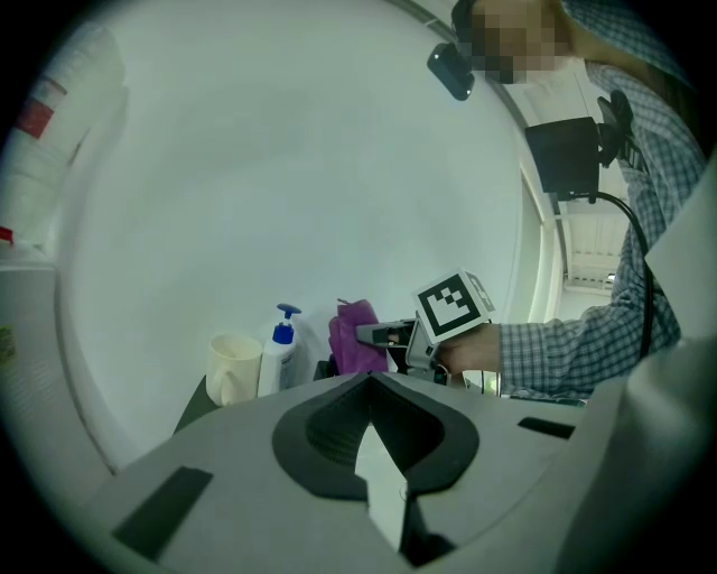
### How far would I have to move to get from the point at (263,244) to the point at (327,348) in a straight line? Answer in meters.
Approx. 0.227 m

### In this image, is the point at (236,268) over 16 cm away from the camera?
Yep

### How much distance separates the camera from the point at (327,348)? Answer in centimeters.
Approx. 32.7 cm

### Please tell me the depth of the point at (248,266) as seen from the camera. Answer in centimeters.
Approx. 24.7 cm

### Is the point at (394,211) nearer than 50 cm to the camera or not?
Yep

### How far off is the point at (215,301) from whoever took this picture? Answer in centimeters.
Approx. 23.0 cm

